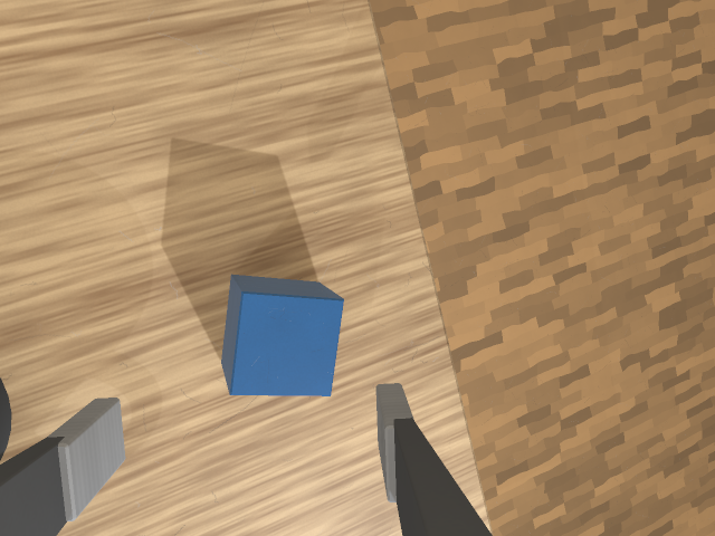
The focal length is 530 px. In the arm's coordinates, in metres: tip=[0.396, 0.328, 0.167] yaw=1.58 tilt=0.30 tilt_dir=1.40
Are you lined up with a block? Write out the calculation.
Block: pixel (280, 336)
Going straight down, the gripper lands at: (217, 317)
Gap right in the image ≈ 0.021 m
Gap up in the image ≈ -0.001 m
Image right, in the arm's axes = (cos(yaw), sin(yaw)) = (cos(1.58), sin(1.58)) = (-0.009, 1.000)
Image up, in the arm's axes = (-sin(yaw), cos(yaw)) = (-1.000, -0.009)
Move = gap right × image right + gap up × image up = 0.021 × (-0.009, 1.000) + (-0.001) × (-1.000, -0.009) = (0.001, 0.021) m
Goal = tip + move = (0.396, 0.328) + (0.001, 0.021) = (0.397, 0.349) m
Distance to move = √(0.001² + 0.021²) = 0.021 m
Lined up (within 0.02 m)? 0.021 ≥ 0.02, so no
